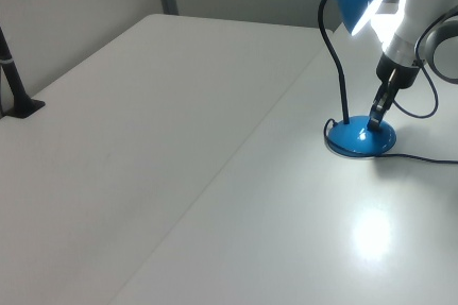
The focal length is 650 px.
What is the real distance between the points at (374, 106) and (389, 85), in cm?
4.7
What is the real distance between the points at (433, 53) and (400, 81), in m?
0.162
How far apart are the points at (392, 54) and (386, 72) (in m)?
0.044
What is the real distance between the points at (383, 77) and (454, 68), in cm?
19.9
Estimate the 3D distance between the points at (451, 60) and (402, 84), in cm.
18.8
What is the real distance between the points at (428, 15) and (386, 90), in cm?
17.2
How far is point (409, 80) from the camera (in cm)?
115.5
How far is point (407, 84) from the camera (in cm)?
116.2
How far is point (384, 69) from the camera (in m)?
1.151
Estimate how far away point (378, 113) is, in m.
1.178
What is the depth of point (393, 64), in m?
1.139
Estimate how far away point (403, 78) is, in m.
1.146
